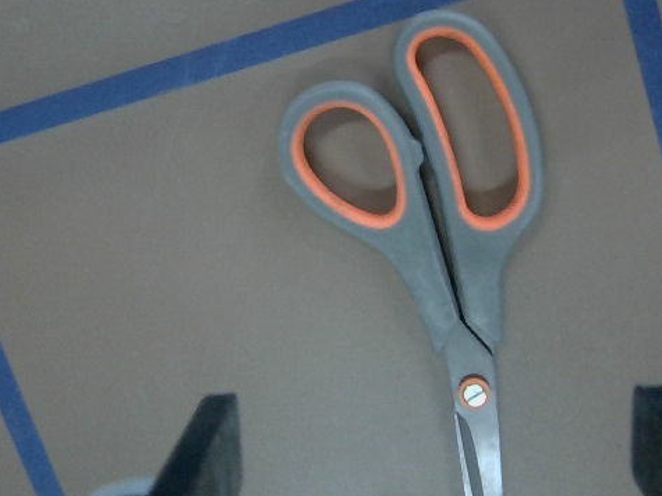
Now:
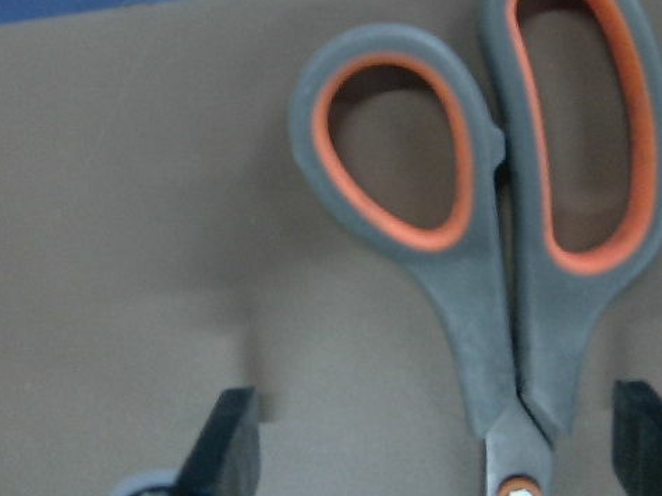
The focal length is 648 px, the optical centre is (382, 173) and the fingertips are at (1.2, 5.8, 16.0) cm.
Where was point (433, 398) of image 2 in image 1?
[406, 331]
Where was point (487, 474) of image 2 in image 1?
[450, 377]
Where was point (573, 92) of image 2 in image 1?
[467, 107]
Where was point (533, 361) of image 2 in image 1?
[465, 295]
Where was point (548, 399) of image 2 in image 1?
[482, 320]
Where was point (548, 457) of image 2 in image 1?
[490, 360]
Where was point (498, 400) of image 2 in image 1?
[447, 324]
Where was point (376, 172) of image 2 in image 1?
[342, 181]
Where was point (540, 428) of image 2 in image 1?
[481, 341]
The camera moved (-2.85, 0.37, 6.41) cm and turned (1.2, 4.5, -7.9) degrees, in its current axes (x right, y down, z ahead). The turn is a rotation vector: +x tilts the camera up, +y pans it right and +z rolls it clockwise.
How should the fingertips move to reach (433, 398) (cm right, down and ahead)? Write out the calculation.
In image 1: (406, 331)
Lens distortion: small
Without the rotation = (406, 331) rotated by (-1.2, -4.5, 7.9) degrees = (332, 344)
Disparity in x = 332 - 433 = -101 px
Pixels from centre = 332 - 382 = -50 px
Depth = (focal length · move right - pixels from centre · move ahead) / disparity = (648 · (-2.85) - (-50) · 6.41) / (-101) = (-1846.8 - (-320.5)) / (-101) = -1526.3 / (-101) = 15.1 cm
Right of the camera = (x - centre x) · depth / focal length = (433 - 382) · 15.1 / 648 = 1.2 cm
Down from the camera = (y - centre y) · depth / focal length = (398 - 173) · 15.1 / 648 = 5.2 cm
Offset = (right, down, depth) - fingertips = (1.2, 5.2, 15.1) - (1.2, 5.8, 16.0) = (0.0, -0.6, -0.9) cm
Between the fingers? yes
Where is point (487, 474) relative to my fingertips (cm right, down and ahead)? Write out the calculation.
In image 1: (450, 377)
Lens distortion: small
Without the rotation = (450, 377) rotated by (-1.2, -4.5, 7.9) degrees = (370, 395)
Disparity in x = 370 - 487 = -117 px
Pixels from centre = 370 - 382 = -12 px
Depth = (focal length · move right - pixels from centre · move ahead) / disparity = (648 · (-2.85) - (-12) · 6.41) / (-117) = (-1846.8 - (-76.92)) / (-117) = -1769.88 / (-117) = 15.1 cm
Right of the camera = (x - centre x) · depth / focal length = (487 - 382) · 15.1 / 648 = 2.4 cm
Down from the camera = (y - centre y) · depth / focal length = (474 - 173) · 15.1 / 648 = 7.0 cm
Offset = (right, down, depth) - fingertips = (2.4, 7.0, 15.1) - (1.2, 5.8, 16.0) = (1.2, 1.2, -0.9) cm
Between the fingers? maybe
